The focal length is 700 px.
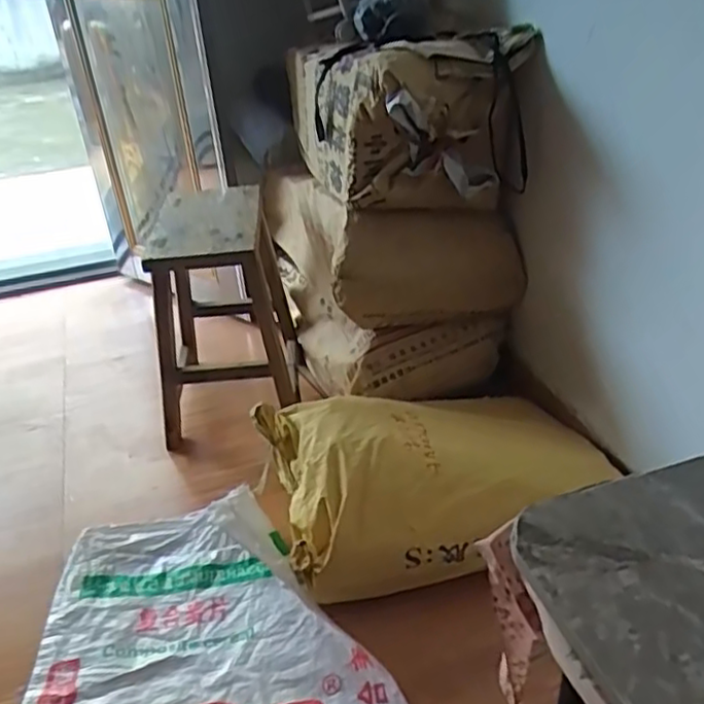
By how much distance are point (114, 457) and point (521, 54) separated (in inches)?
53.16

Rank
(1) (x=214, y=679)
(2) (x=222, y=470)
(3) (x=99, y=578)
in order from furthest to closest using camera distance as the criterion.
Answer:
1. (2) (x=222, y=470)
2. (3) (x=99, y=578)
3. (1) (x=214, y=679)

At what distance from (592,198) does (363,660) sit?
1.057 m

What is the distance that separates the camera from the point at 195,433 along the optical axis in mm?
1924

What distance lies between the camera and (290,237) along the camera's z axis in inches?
80.49

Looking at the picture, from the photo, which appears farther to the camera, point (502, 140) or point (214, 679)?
point (502, 140)

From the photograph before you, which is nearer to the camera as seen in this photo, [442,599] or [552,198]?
[442,599]

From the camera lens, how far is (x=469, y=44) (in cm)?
150.1

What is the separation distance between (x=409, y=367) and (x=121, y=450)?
77.3 cm

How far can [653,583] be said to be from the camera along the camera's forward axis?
0.371 m

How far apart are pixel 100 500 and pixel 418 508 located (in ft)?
2.575

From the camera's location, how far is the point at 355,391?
160.7 cm

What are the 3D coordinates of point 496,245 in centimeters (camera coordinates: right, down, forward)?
(33.0, -24.3, 159.0)

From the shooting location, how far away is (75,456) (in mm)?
1753

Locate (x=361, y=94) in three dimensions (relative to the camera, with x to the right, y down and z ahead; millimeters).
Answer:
(20, -518, 1399)

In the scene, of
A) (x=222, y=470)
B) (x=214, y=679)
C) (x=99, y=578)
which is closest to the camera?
(x=214, y=679)

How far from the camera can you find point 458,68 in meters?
1.433

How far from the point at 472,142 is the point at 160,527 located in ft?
3.510

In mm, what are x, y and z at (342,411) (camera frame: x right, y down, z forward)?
(-20, 121, 1429)

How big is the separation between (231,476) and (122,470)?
301mm

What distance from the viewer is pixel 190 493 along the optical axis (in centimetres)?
163.1

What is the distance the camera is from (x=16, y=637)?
1.334m
